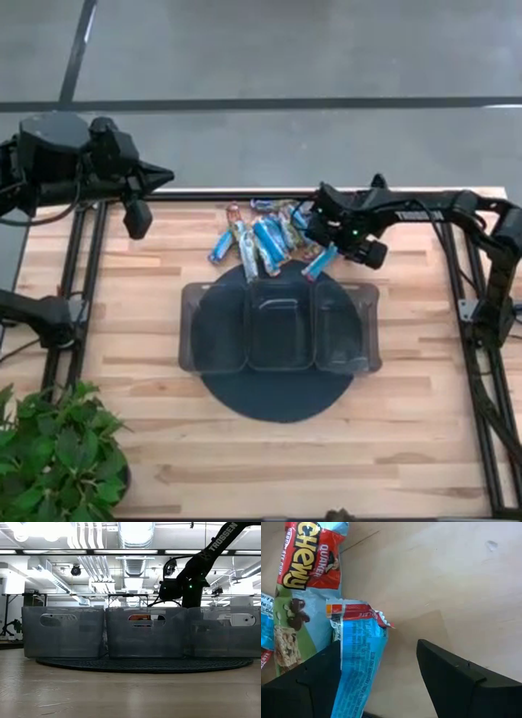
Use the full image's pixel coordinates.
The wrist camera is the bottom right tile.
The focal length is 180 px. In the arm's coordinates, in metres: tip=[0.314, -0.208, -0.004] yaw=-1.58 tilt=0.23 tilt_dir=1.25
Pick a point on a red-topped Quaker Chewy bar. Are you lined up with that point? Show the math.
Red-topped Quaker Chewy bar: at (305, 587)
Where the gripper would land: (384, 649)
Gap right in the picture ~ -0.039 m
Gap up in the picture ~ 0.039 m
Picture right, in the arm's axes = (cos(yaw), sin(yaw)) = (cos(-1.58), sin(-1.58)) = (-0.009, -1.000)
Picture up, in the arm's axes = (-sin(yaw), cos(yaw)) = (1.000, -0.009)
Move = gap right * picture right + gap up * picture up = -0.039 * (-0.009, -1.000) + 0.039 * (1.000, -0.009) = (0.039, 0.039) m
Goal = tip + move = (0.314, -0.208) + (0.039, 0.039) = (0.353, -0.169) m
Distance to move = sqrt(0.039**2 + 0.039**2) = 0.055 m
Lined up (within 0.02 m)? 0.055 >= 0.02, so no
